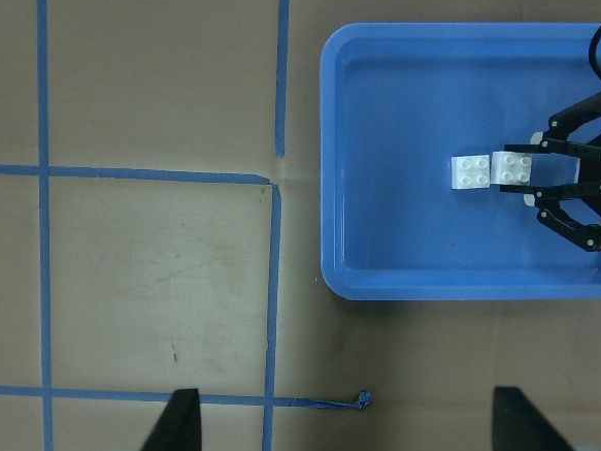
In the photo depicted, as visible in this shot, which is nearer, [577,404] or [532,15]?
[532,15]

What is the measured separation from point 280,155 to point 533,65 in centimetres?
27.0

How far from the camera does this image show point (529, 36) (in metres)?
0.437

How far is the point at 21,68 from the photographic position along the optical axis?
0.485 metres

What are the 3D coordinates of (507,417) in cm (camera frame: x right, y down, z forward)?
(5.8, 5.4, 13.3)

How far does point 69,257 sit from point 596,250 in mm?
510

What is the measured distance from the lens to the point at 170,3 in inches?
18.65

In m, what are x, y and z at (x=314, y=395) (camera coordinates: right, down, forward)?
(0.016, 0.185, 0.523)

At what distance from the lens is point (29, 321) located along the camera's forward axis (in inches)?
20.45

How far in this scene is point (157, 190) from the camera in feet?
1.634

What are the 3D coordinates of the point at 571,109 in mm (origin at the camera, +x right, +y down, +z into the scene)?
(238, -101, 409)

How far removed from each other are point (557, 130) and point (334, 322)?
0.286 metres

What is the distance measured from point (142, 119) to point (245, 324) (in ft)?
0.783

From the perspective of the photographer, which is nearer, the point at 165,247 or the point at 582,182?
the point at 582,182

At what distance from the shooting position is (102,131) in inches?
19.35

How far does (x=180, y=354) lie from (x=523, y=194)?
39.9 cm

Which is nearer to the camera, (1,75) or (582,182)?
(582,182)

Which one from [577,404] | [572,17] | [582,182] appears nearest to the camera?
[582,182]

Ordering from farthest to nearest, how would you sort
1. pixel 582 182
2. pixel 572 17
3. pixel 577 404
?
pixel 577 404
pixel 572 17
pixel 582 182

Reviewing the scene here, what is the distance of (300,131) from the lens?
0.486 metres

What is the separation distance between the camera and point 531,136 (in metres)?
0.480

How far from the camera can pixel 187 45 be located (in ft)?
1.570

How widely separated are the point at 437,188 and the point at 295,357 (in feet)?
0.771
